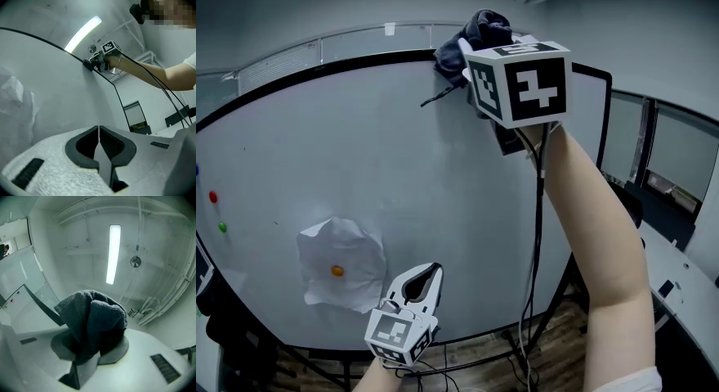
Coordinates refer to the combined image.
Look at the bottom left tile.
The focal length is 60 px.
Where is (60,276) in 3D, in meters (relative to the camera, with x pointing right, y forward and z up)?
(-1.532, 2.016, 0.743)

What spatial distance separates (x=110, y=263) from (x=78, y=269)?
181.3 centimetres

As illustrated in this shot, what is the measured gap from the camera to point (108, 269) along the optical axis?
1174 millimetres

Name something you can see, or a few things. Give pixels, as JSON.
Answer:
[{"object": "cloth", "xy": [92, 318]}]

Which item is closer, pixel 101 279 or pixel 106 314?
pixel 106 314

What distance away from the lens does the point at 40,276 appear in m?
1.274

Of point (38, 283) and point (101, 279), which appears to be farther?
point (101, 279)

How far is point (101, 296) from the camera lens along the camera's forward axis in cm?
8.7

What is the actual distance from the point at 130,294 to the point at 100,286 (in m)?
1.355

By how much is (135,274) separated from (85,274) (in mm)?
1961

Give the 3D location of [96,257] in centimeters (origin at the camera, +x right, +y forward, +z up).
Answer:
(-3.3, 178.9, 126.6)

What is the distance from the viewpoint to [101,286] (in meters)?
2.603

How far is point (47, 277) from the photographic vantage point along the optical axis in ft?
4.922

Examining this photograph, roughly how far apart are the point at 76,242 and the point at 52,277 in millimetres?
1563

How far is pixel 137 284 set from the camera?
191.5cm

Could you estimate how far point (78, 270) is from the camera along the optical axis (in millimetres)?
2463

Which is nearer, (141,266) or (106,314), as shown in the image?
(106,314)

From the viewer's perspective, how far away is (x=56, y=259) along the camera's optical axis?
62.31 inches
